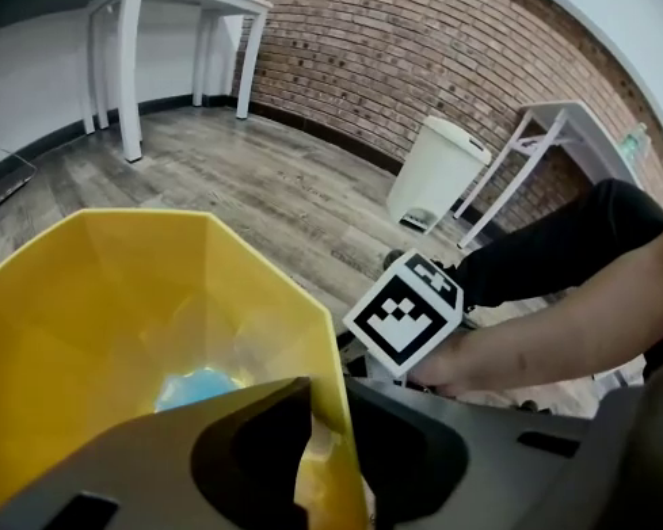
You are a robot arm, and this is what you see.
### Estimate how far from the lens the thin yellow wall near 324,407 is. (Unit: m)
Approx. 0.091m.

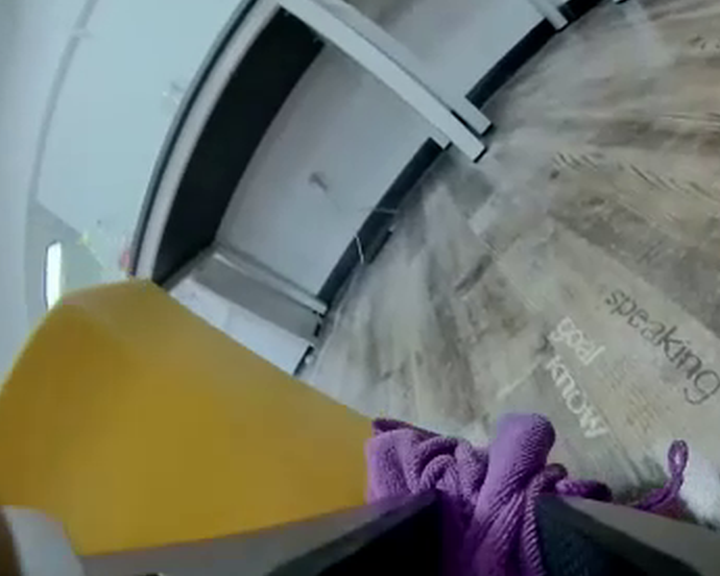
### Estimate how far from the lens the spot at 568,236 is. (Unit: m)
Approx. 0.291m.

